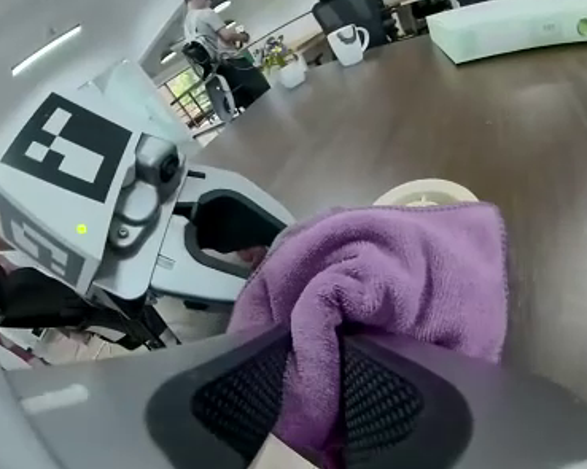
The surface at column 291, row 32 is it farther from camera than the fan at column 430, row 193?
Yep.
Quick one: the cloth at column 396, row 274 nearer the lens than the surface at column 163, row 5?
Yep.
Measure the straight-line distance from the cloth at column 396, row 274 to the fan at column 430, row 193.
Approximately 63 mm.
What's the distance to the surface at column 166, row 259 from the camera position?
Approximately 131 mm.
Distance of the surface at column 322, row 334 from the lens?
Approximately 94 mm.
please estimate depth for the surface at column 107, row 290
Approximately 108 mm.
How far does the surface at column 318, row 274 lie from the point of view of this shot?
Approximately 105 mm.
